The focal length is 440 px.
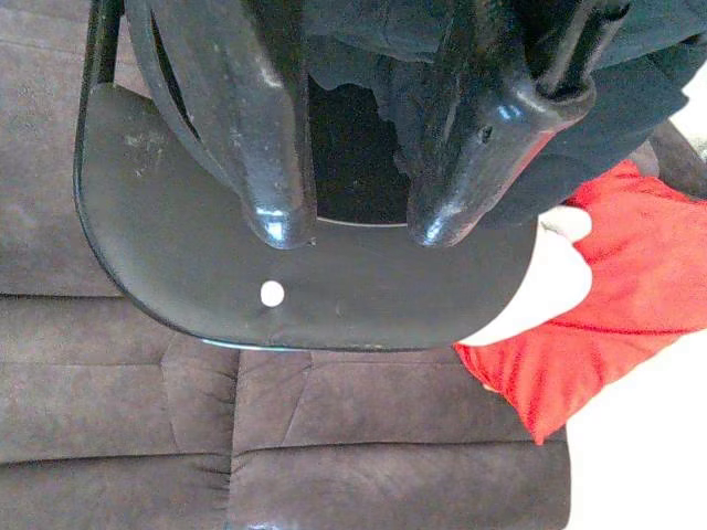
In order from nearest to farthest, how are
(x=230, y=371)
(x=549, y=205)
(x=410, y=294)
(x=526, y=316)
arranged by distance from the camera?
(x=549, y=205) → (x=410, y=294) → (x=526, y=316) → (x=230, y=371)

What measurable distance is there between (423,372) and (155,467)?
552 millimetres

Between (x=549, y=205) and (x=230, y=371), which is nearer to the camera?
(x=549, y=205)

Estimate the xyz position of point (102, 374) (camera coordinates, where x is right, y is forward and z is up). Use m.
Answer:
(-0.446, 0.770, -0.180)

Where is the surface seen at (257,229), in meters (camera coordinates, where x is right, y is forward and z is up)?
(-0.019, 0.089, 0.009)

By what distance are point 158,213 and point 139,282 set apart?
5.3 centimetres

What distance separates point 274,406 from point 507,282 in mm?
599

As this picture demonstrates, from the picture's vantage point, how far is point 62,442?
29.68 inches

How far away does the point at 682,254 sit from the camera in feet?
2.15

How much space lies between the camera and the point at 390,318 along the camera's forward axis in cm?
37.6

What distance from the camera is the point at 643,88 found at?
23.5 centimetres

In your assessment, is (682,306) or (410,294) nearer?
(410,294)

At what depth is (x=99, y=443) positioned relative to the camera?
30.49 inches

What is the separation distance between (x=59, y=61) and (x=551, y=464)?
1207mm

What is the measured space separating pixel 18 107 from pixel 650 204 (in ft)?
2.77

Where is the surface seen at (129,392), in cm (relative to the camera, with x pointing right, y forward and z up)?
(-40.5, 78.6, -21.6)

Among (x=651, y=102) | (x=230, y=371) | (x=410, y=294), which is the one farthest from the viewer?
(x=230, y=371)

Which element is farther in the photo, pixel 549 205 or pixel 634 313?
pixel 634 313

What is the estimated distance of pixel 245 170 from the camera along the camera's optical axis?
0.07 m

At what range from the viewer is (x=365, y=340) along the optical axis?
0.38 metres

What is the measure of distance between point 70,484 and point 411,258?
0.76 meters

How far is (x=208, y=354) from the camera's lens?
835 millimetres

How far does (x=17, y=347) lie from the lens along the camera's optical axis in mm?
732
